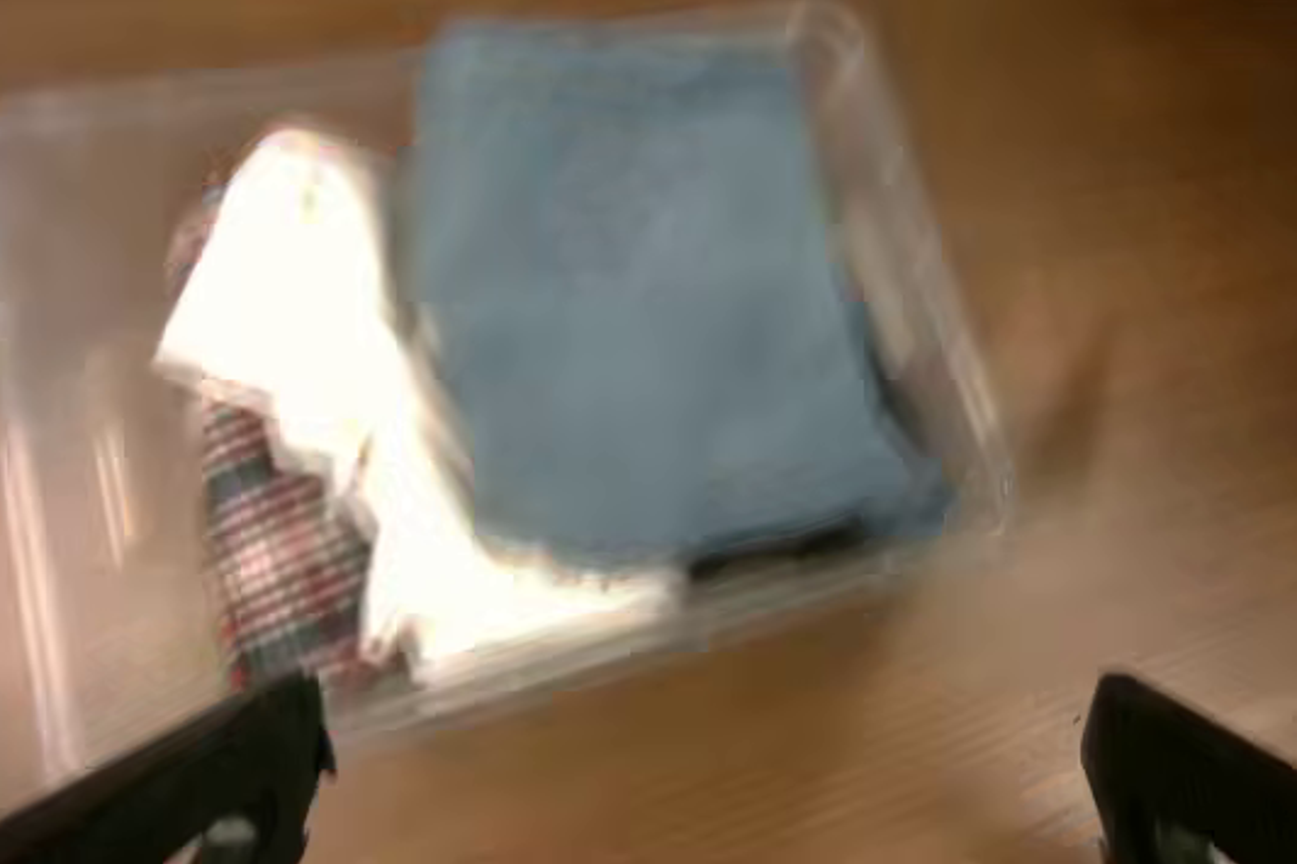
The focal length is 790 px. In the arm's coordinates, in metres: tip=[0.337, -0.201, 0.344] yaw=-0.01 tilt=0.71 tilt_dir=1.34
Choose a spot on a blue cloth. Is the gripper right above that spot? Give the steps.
Blue cloth: at (636, 307)
Going straight down, the gripper lands at: (595, 642)
Offset right in the image ≈ 0.008 m
Offset up in the image ≈ 0.139 m
Image right, in the arm's axes = (cos(yaw), sin(yaw)) = (cos(-0.01), sin(-0.01)) = (1.000, -0.010)
Image up, in the arm's axes = (-sin(yaw), cos(yaw)) = (0.010, 1.000)
Move = offset right × image right + offset up × image up = 0.008 × (1.000, -0.010) + 0.139 × (0.010, 1.000) = (0.009, 0.139) m
New position = tip + move = (0.337, -0.201) + (0.009, 0.139) = (0.346, -0.062) m
Length of the move = √(0.009² + 0.139²) = 0.139 m
Lined up (within 0.02 m)? 0.139 ≥ 0.02, so no
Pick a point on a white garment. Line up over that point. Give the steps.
White garment: at (295, 281)
Going straight down, the gripper lands at: (595, 642)
Offset right in the image ≈ -0.126 m
Offset up in the image ≈ 0.138 m
Image right, in the arm's axes = (cos(yaw), sin(yaw)) = (cos(-0.01), sin(-0.01)) = (1.000, -0.010)
Image up, in the arm's axes = (-sin(yaw), cos(yaw)) = (0.010, 1.000)
Move = offset right × image right + offset up × image up = -0.126 × (1.000, -0.010) + 0.138 × (0.010, 1.000) = (-0.125, 0.139) m
New position = tip + move = (0.337, -0.201) + (-0.125, 0.139) = (0.212, -0.062) m
Length of the move = √((-0.125)² + 0.139²) = 0.187 m
Already lined up (within 0.02 m)? 0.187 ≥ 0.02, so no
